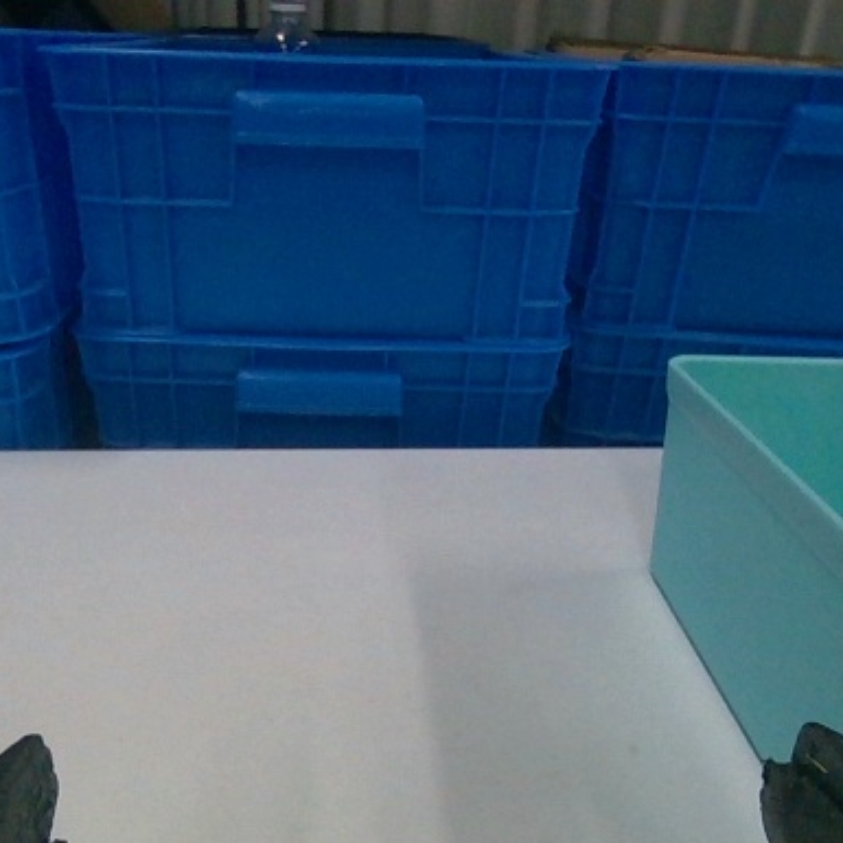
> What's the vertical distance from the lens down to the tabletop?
about 8.7 in
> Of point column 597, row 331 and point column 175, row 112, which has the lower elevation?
point column 597, row 331
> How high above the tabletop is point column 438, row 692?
about 0.0 in
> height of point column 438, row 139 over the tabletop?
about 6.5 in
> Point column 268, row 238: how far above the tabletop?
about 4.4 in
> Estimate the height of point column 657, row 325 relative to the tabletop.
about 2.1 in
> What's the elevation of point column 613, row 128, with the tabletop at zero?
about 6.6 in
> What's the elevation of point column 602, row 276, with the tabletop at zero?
about 3.3 in
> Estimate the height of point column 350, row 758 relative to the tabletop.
about 0.0 in
